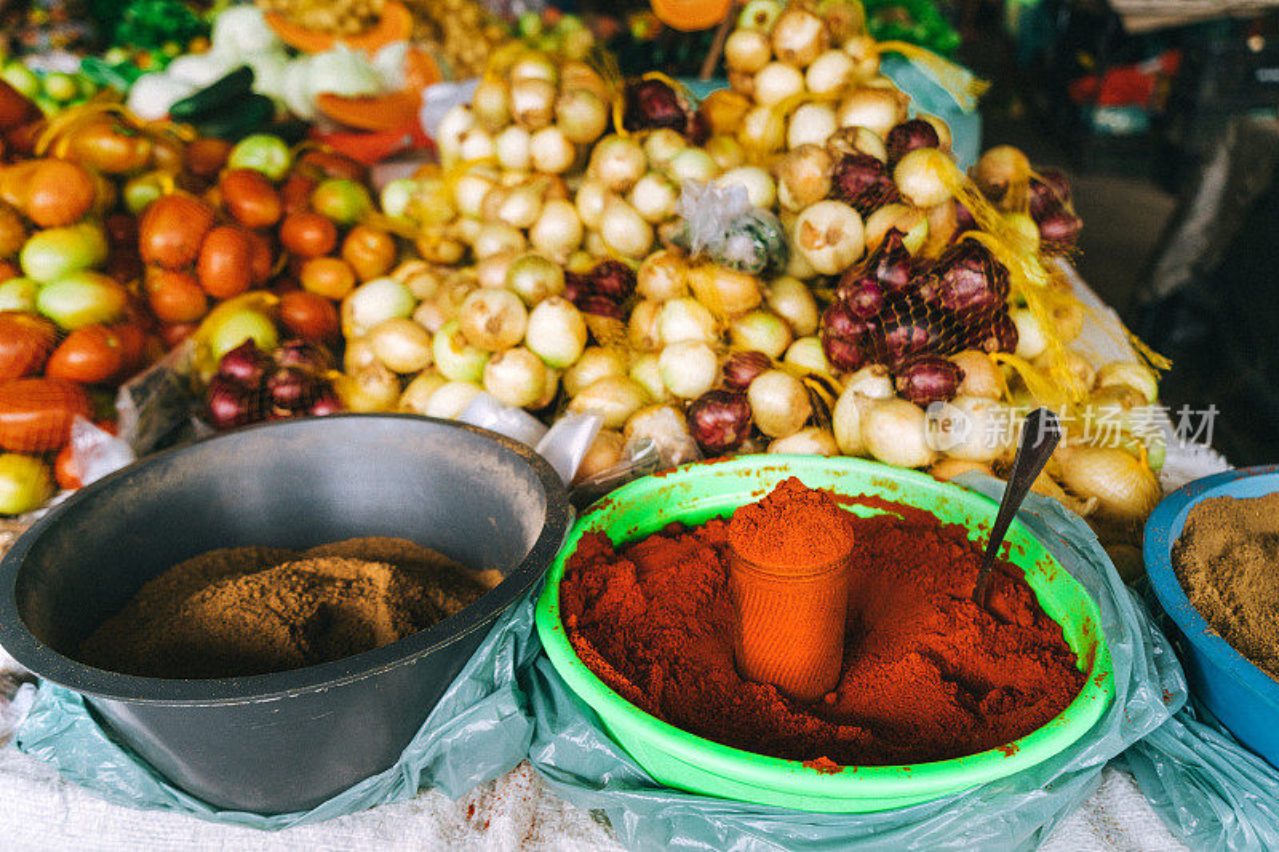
In reality, the plastic measuring cup at [790, 624] is eight centimetres wide.
Straight-line distance, the green vegetable at [215, 96] to the red tomato at [87, 355]: fifty-nine centimetres.
To grasp the red tomato at [87, 355], the gripper must open about six centimetres.
Looking at the plastic measuring cup at [790, 624] and the red tomato at [87, 355], the camera sits closer to the plastic measuring cup.
